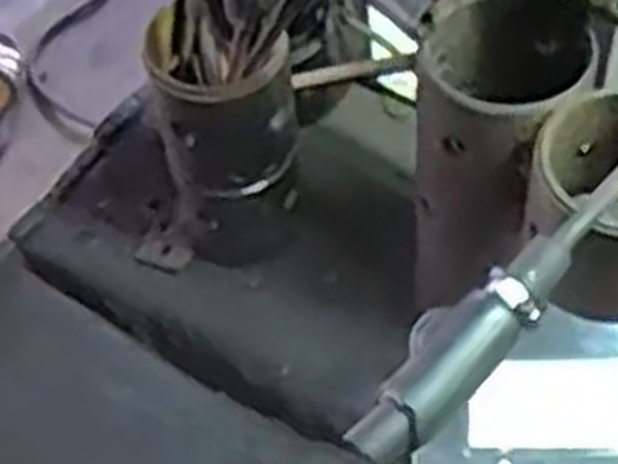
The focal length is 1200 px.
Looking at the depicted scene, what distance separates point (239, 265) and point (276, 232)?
3.4cm

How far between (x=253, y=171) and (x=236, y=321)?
0.13 meters

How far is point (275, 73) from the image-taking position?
27.05 inches

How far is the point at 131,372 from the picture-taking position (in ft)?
2.58

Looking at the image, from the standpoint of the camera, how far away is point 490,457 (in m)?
0.70

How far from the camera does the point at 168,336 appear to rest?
0.82 meters

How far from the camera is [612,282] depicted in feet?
1.86

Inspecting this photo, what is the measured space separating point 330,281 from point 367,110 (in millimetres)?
148

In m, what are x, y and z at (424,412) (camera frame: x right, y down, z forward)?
(0.047, 0.073, 0.483)

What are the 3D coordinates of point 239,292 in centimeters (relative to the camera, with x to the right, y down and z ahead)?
(-4.6, 4.1, 81.6)

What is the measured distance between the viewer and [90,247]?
823 millimetres

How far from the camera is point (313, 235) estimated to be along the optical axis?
820mm

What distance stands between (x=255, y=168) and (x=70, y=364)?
0.604 feet

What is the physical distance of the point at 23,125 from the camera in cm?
203.6

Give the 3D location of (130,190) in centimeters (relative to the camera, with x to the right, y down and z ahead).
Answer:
(-12.5, -2.8, 86.6)

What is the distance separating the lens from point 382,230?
0.80 meters
